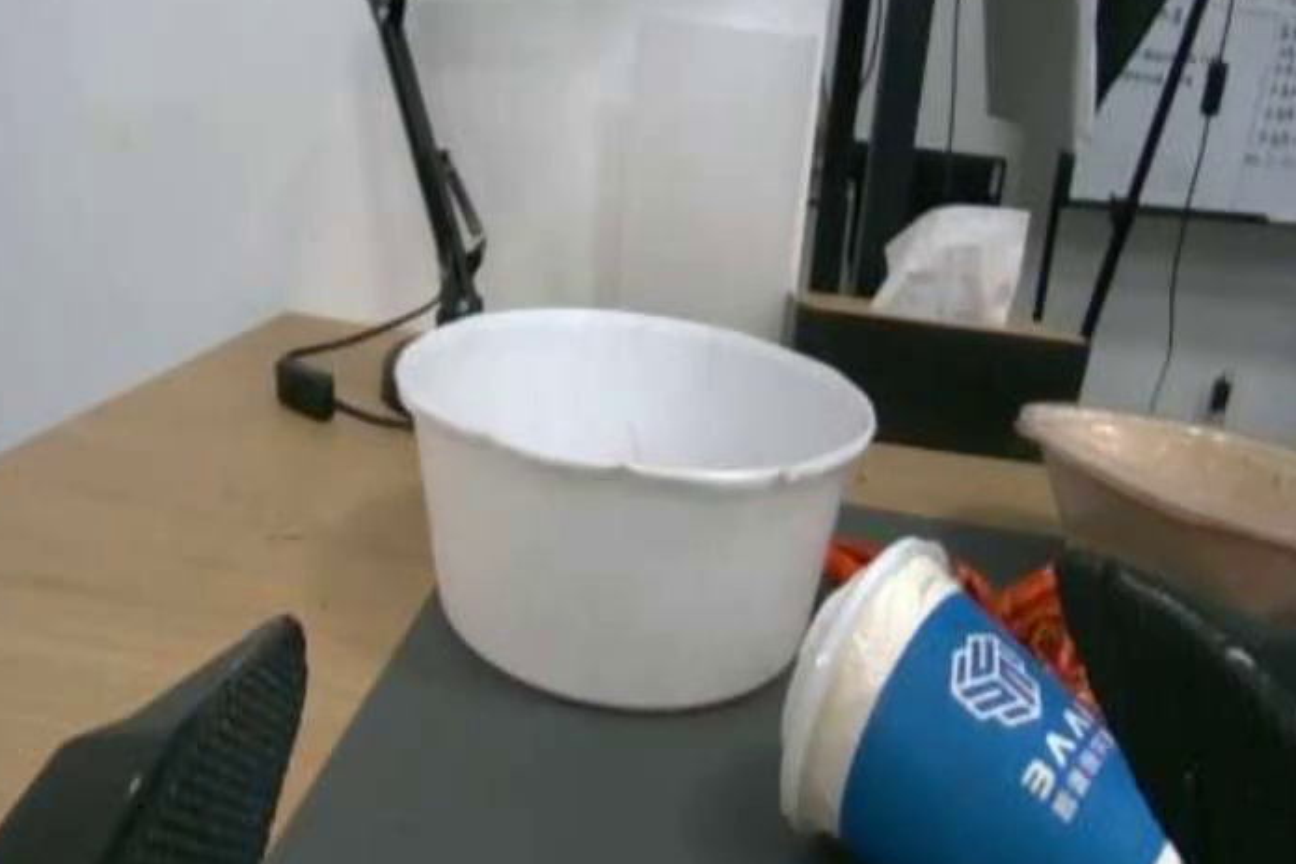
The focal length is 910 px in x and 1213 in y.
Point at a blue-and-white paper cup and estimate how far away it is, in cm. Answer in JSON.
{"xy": [945, 755], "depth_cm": 26.7}
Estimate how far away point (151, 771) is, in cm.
8.4
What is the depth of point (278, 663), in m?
0.110
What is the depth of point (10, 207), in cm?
91.9
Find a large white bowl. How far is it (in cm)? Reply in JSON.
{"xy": [591, 531], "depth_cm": 35.2}
